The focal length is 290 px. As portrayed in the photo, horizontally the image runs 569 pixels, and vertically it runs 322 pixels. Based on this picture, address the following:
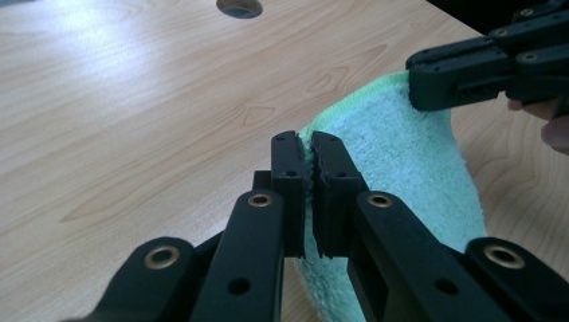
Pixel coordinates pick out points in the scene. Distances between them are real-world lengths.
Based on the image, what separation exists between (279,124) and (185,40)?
0.122 m

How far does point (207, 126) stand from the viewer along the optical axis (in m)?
0.212

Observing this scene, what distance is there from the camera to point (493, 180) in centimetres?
23.5

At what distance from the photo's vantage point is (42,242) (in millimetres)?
150

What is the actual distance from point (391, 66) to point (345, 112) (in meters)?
0.214

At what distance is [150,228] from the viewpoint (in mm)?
164

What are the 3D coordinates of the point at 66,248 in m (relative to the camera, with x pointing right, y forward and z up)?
(-0.113, 0.151, -0.046)

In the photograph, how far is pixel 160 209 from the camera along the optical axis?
17.1 centimetres

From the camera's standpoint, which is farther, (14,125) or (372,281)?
(14,125)

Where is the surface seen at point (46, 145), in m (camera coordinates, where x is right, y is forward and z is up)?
(-0.149, 0.181, 0.009)

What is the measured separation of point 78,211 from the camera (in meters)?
0.162

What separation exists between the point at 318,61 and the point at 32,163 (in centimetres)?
23.5

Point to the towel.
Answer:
(396,154)

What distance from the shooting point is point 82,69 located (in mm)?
221

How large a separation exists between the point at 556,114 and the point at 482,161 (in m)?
0.107

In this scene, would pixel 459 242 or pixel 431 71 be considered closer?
pixel 431 71

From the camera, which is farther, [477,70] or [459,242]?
[459,242]

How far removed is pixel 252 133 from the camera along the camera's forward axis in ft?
0.709
